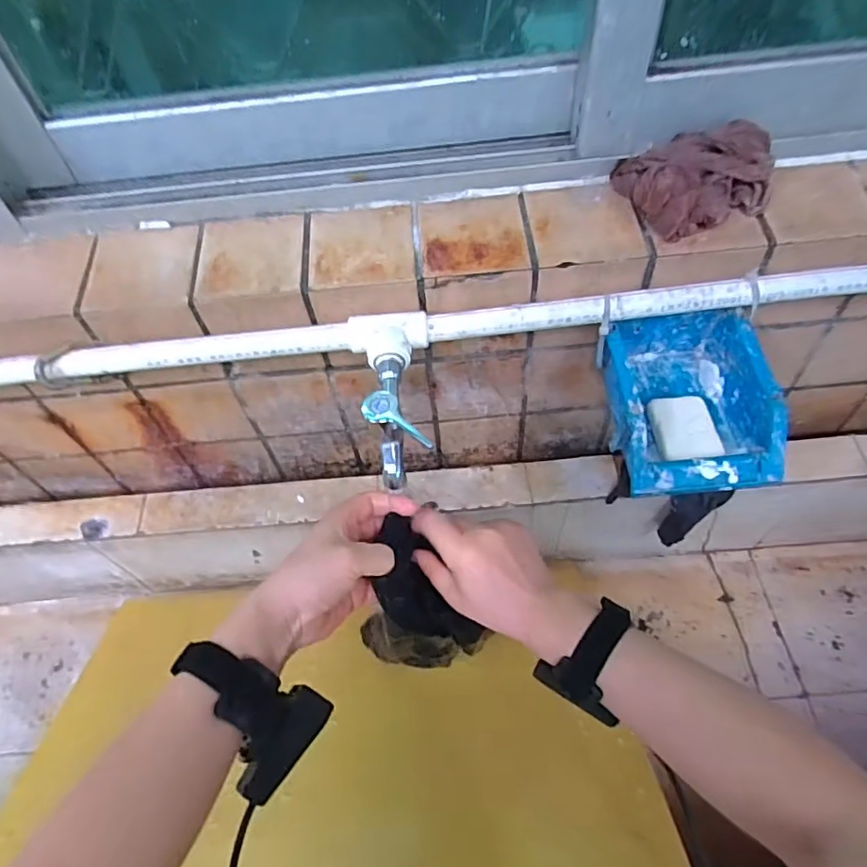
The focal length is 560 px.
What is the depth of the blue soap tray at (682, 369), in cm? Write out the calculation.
Opposite edges: (696, 312), (696, 493)
Actual size ≈ 17.0 cm
Size in pixels = 493 - 312 = 181 px
Depth = focal length × actual size / size in pixels = 560 × 17.0 / 181 = 52.6 cm
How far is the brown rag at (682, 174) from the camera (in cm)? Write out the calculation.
Opposite edges: (614, 191), (771, 140)
Actual size ≈ 14.7 cm
Size in pixels = √((771 - 614)² + (191 - 140)²) = 165 px
Depth = focal length × actual size / size in pixels = 560 × 14.7 / 165 = 49.9 cm
